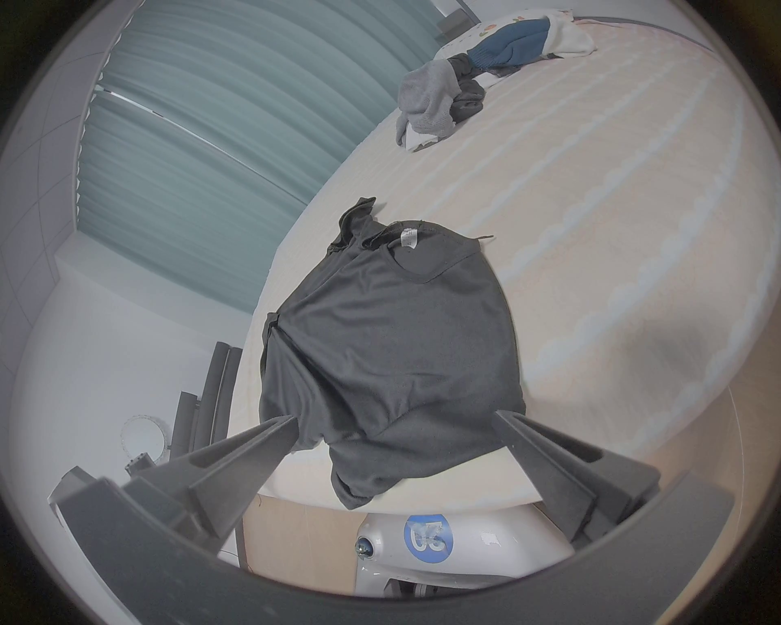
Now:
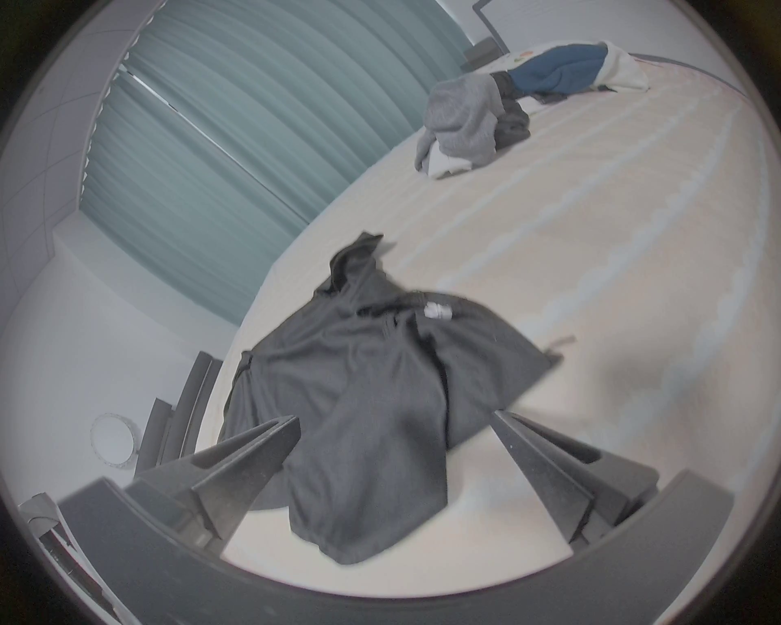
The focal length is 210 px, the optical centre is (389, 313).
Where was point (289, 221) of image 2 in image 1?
[288, 204]
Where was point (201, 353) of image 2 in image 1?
[219, 343]
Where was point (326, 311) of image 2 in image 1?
[339, 259]
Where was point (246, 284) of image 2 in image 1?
[253, 271]
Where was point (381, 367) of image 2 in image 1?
[381, 275]
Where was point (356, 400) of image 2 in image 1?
[367, 299]
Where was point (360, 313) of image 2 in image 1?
[364, 245]
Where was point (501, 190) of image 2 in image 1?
[455, 154]
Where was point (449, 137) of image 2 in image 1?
[417, 119]
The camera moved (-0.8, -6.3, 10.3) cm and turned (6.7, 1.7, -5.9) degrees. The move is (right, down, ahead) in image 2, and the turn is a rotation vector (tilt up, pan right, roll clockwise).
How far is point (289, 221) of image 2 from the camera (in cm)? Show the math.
Same point in image 1: (288, 204)
Lens distortion: too large to triangulate
Depth by eye ≈ 143.1 cm
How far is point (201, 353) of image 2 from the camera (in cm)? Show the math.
Same point in image 1: (219, 343)
Lens distortion: too large to triangulate
Depth by eye ≈ 173.1 cm
